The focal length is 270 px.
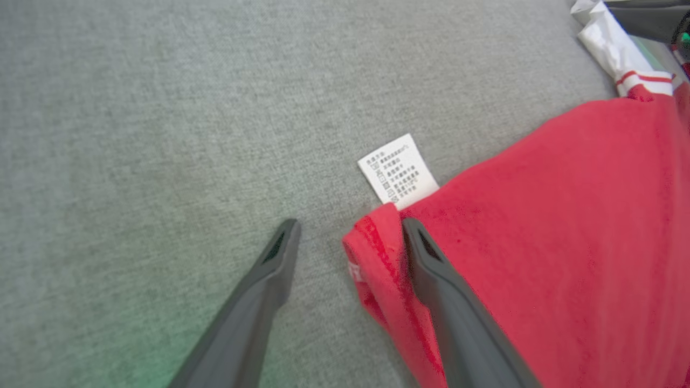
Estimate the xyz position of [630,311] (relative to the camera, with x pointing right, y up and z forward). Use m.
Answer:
(0.143, -0.060, 0.123)

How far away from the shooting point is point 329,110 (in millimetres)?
108

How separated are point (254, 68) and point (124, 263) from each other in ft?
0.261

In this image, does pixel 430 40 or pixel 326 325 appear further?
pixel 430 40

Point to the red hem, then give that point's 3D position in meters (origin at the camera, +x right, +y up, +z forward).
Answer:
[372,253], at (0.010, -0.021, 0.086)

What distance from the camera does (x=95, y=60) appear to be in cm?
8.8

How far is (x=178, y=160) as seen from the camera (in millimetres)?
87

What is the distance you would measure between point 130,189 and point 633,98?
28.5 centimetres

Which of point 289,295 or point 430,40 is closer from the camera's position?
point 289,295

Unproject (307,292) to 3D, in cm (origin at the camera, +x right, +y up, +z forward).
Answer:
(-1.1, -3.5, 8.9)

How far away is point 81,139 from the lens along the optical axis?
8.1 centimetres

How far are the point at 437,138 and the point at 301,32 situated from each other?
0.249ft

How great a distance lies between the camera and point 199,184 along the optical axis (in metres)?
0.087

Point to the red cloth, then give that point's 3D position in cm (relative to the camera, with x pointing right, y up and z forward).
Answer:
(539,242), at (8.9, -2.4, 11.7)

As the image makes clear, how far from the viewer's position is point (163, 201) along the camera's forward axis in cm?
8.3

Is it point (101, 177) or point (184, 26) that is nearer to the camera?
point (101, 177)

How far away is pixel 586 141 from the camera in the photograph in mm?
146

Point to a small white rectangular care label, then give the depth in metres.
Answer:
(398, 171), 0.110 metres

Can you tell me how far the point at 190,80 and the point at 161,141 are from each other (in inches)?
1.01

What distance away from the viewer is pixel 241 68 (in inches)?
4.03
